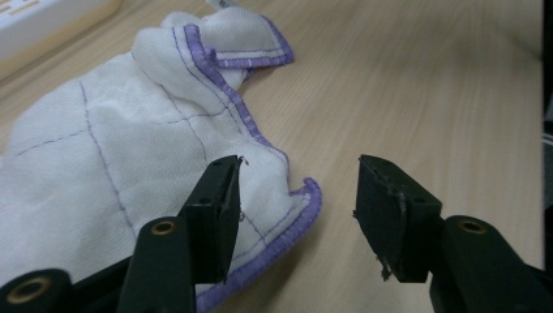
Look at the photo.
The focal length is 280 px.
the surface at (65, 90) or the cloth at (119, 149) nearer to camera The cloth at (119, 149).
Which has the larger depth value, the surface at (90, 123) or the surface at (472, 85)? The surface at (472, 85).
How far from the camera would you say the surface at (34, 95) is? 172 mm.
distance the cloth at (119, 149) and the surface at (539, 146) 238 mm.
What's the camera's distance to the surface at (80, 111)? 137 mm.
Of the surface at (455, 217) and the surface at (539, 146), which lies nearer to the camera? The surface at (455, 217).
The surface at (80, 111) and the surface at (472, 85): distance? 247 mm.
